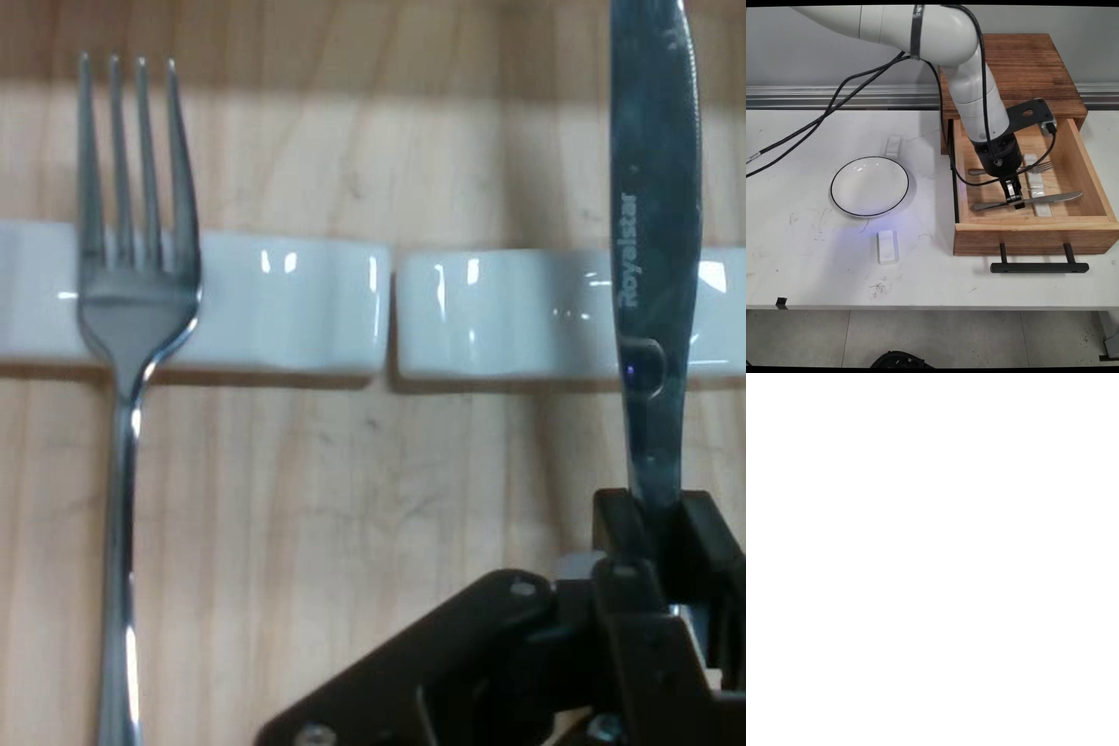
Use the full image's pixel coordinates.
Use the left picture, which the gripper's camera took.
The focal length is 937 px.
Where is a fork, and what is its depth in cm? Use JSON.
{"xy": [136, 311], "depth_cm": 22.2}
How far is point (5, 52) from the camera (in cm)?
24.5
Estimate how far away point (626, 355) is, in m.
0.17
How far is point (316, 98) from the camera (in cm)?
25.2
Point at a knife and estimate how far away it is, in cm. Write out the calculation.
Pixel: (651, 234)
Edges: (611, 269), (698, 269)
Size in pixels = 698 - 611 = 87 px
True size ~ 1.5 cm
Distance = focal length * true size / size in pixels = 937 * 1.5 / 87 = 16.2 cm
